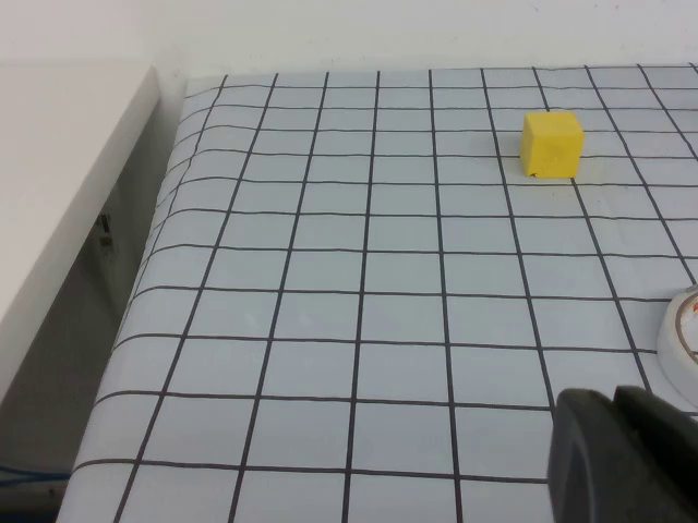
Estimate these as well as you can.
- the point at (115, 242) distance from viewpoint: 25.0 inches.
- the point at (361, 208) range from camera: 17.3 inches.
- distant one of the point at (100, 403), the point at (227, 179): The point at (227, 179).
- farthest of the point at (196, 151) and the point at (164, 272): The point at (196, 151).
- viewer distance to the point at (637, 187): 17.8 inches.
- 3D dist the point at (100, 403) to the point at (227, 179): 7.8 inches.
